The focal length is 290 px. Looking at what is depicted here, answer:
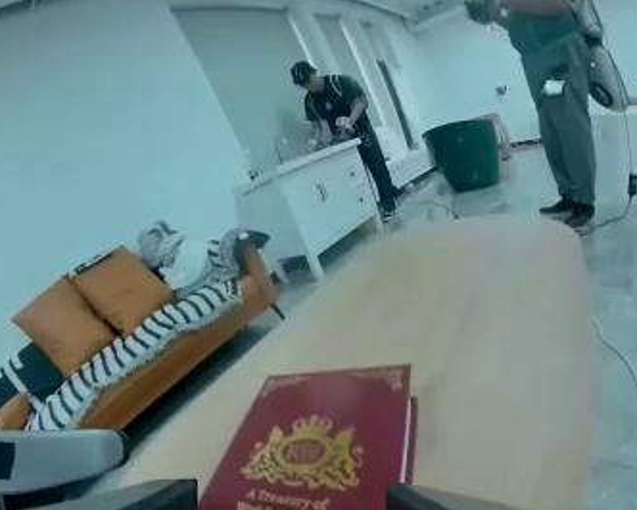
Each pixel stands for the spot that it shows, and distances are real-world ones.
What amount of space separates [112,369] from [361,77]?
4319 millimetres

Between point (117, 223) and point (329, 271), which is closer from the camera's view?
point (117, 223)

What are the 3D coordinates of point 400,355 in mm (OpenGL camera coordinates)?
(106, -123, -346)

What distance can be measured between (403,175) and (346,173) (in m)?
1.943

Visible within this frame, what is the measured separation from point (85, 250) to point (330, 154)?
1.786 metres

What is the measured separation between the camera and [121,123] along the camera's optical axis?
1659mm

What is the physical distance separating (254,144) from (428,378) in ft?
8.140

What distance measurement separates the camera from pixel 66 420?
0.741 meters

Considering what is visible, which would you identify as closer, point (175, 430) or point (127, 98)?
point (175, 430)

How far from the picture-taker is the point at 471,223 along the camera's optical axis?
70.6 cm

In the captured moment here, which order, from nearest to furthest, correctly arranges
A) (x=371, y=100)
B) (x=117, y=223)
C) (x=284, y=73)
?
(x=117, y=223), (x=284, y=73), (x=371, y=100)

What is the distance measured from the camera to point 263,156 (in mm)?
2488

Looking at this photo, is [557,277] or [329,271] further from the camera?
[329,271]

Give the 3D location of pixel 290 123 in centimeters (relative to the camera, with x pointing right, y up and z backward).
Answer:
(-24.8, 126.9, -282.2)

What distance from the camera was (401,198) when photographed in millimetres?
3664

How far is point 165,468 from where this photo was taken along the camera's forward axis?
0.281m

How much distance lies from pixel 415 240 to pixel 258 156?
2030 mm

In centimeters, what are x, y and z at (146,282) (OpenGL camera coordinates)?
(-93.0, -11.1, -143.5)

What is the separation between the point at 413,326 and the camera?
39.4 centimetres

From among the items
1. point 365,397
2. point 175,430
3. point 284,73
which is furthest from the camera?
point 284,73

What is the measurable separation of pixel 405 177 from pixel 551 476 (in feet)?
13.833

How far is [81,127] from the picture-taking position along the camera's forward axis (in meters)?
1.478

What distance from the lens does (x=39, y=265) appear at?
1.228 m
